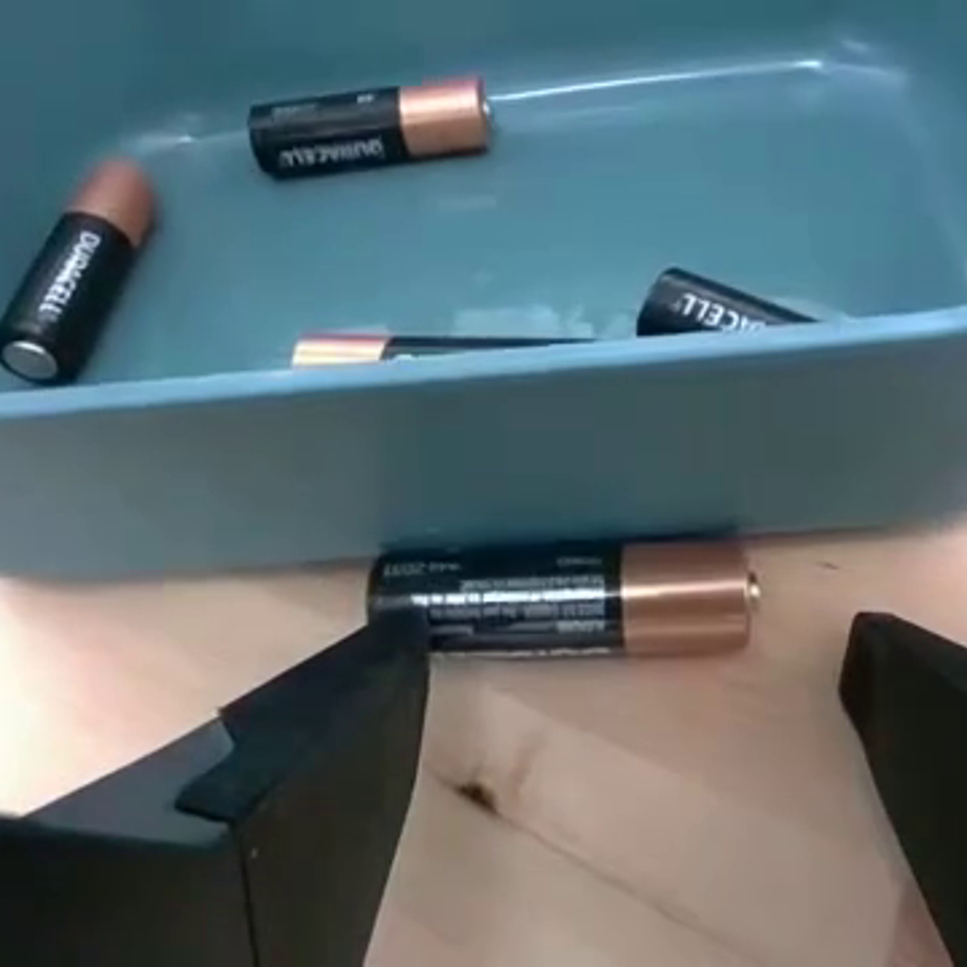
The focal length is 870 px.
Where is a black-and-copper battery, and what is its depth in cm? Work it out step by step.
Pixel: (385, 124)
Opposite edges: (253, 144), (490, 112)
Size in pixels = √((490 − 253)² + (144 − 112)²) = 239 px
Actual size ≈ 4.8 cm
Depth = focal length × actual size / size in pixels = 870 × 4.8 / 239 = 17.5 cm
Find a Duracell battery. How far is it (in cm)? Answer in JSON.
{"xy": [47, 334], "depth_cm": 14.7}
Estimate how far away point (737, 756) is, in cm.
10.7
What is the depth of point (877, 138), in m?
0.165
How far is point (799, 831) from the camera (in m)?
0.101
